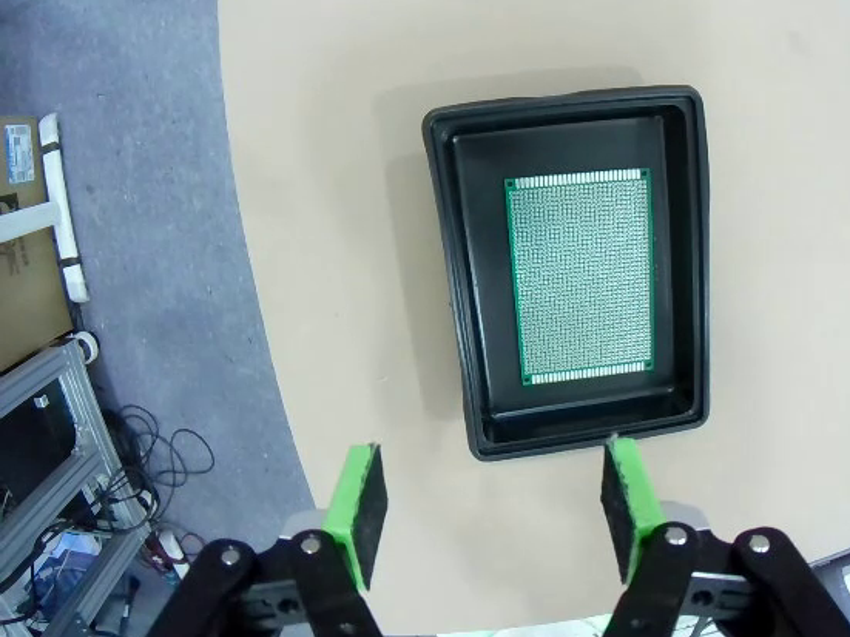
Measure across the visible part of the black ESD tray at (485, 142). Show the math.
True span ≈ 13.3 cm
Edge pixels: (448, 286), (706, 248)
Span in the image = sqrt((706 - 448)^2 + (286 - 248)^2) = 261 px
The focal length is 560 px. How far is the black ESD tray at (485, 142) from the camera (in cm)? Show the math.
Distance = focal length * true span / span in the image = 560 * 13.3 / 261 = 28.5 cm
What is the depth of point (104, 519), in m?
1.162
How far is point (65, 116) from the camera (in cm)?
102.0
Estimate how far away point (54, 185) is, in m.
1.029
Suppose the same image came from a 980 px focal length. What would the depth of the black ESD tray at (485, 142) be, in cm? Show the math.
Distance = focal length * true span / span in the image = 980 * 13.3 / 261 = 49.9 cm
